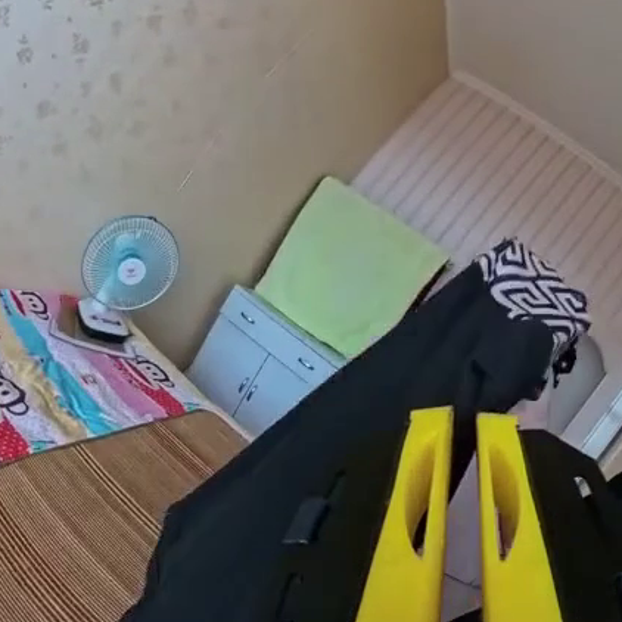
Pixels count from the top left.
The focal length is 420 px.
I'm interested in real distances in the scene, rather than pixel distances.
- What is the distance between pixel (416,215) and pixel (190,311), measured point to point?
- Roughly 1.55 m
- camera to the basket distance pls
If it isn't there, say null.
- null
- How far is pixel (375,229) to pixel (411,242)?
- Roughly 0.24 m
